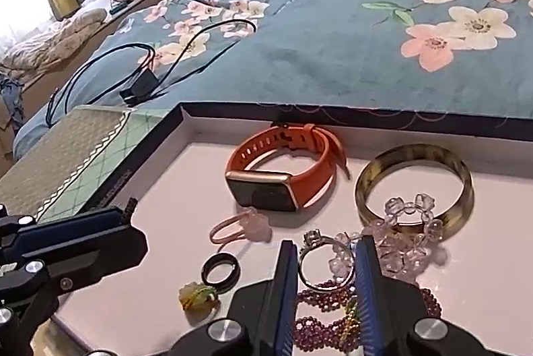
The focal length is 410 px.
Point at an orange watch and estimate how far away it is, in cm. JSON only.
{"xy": [266, 191], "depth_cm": 22.7}
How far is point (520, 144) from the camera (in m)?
0.202
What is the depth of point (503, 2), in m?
0.507
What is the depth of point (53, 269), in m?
0.127
